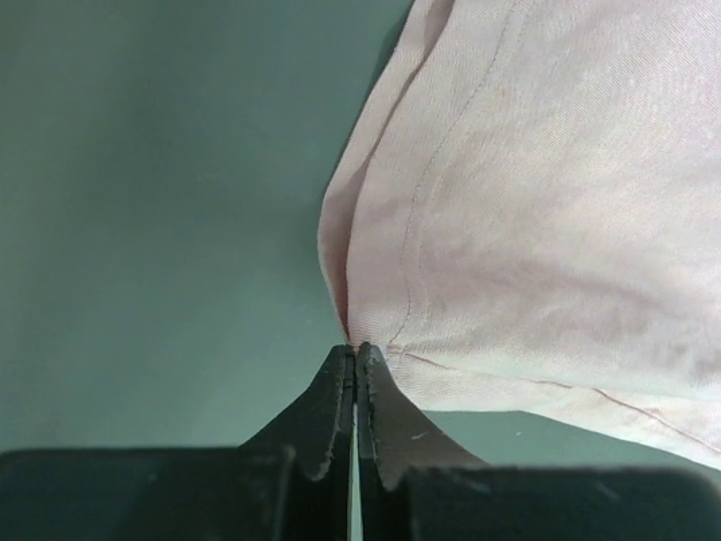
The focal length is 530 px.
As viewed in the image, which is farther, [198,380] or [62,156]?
[198,380]

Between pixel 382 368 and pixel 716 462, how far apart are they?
24.8cm

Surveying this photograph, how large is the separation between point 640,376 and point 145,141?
213 mm

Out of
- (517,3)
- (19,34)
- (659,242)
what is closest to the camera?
(19,34)

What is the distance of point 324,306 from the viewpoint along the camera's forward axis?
7.73 inches

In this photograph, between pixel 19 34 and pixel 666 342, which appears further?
pixel 666 342

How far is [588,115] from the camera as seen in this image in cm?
18.6

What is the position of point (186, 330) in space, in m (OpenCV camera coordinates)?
(-0.063, 0.022, 0.189)

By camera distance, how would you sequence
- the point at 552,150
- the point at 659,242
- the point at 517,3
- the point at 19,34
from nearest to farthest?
1. the point at 19,34
2. the point at 517,3
3. the point at 552,150
4. the point at 659,242

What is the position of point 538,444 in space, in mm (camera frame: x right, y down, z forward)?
(85, 83, 247)

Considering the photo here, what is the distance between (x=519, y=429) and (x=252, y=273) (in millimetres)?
145

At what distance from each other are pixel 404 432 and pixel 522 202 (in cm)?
13.2

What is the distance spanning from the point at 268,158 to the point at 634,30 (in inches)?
5.07

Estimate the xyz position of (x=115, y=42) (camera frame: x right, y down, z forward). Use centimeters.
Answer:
(-7.0, -6.5, 15.0)

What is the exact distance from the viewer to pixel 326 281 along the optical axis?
19.1 centimetres

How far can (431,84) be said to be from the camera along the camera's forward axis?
0.170 metres

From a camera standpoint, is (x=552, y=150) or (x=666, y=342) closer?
(x=552, y=150)

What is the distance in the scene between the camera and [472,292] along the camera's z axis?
0.199 m

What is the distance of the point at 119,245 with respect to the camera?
0.565ft

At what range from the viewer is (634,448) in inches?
10.19

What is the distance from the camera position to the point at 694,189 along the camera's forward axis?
0.207 meters

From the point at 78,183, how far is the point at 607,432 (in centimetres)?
24.4

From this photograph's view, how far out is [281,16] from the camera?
15.7 centimetres
